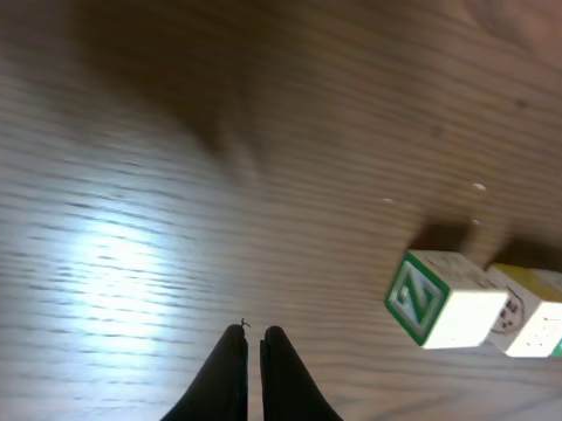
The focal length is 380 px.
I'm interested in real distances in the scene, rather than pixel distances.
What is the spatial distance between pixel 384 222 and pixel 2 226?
0.14 metres

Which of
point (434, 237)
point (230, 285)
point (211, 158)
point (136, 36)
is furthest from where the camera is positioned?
point (434, 237)

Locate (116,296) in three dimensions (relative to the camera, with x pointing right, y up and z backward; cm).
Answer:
(-6.0, -3.1, -13.4)

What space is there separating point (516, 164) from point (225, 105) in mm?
129

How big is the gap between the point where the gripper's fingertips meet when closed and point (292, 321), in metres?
0.07

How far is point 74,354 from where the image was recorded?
0.14 metres

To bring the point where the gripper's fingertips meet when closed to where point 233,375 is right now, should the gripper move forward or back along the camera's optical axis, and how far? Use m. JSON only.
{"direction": "back", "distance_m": 0.027}

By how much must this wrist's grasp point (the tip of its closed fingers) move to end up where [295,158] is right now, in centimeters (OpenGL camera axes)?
(1.2, 5.2, -3.9)

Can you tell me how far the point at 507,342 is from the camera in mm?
172

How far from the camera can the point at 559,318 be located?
0.567 ft

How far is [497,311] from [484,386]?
0.12 meters

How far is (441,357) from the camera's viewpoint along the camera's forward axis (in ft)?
0.71

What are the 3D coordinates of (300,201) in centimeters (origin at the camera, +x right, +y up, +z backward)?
(0.7, 0.3, -14.2)

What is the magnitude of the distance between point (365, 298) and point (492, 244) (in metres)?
0.07

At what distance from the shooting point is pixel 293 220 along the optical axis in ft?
0.47

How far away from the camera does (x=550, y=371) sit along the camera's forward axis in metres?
0.26

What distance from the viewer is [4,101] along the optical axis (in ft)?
0.32

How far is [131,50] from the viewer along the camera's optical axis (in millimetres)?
103

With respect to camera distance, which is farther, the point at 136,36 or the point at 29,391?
the point at 29,391

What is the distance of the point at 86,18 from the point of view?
0.315 ft

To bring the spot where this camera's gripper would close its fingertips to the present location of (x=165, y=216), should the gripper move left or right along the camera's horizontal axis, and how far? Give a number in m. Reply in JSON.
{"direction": "left", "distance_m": 0.032}

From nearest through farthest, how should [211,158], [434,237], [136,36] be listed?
1. [136,36]
2. [211,158]
3. [434,237]

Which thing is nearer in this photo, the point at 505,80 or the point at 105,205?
the point at 105,205

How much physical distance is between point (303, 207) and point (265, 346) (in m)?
0.07

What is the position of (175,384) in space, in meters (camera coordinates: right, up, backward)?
(-0.046, -0.076, -0.162)

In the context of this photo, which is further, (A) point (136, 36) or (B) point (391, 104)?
(B) point (391, 104)

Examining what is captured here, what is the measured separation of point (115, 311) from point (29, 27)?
0.10 meters
